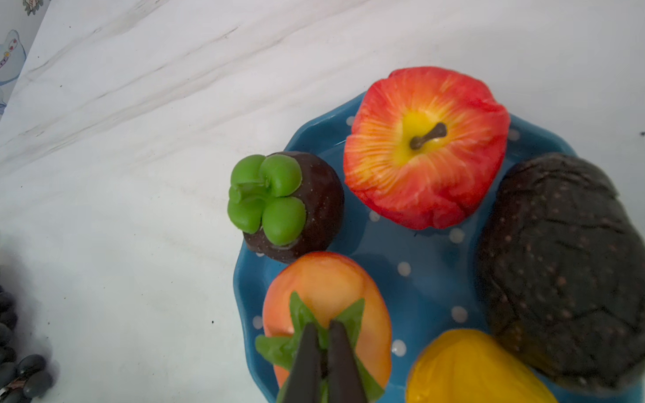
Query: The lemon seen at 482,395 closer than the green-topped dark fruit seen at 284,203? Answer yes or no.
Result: Yes.
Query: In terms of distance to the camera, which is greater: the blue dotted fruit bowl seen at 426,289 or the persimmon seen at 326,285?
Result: The blue dotted fruit bowl.
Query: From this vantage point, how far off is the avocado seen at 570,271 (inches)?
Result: 3.8 in.
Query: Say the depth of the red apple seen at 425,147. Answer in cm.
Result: 11.1 cm.
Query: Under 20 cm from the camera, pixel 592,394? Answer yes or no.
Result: Yes.
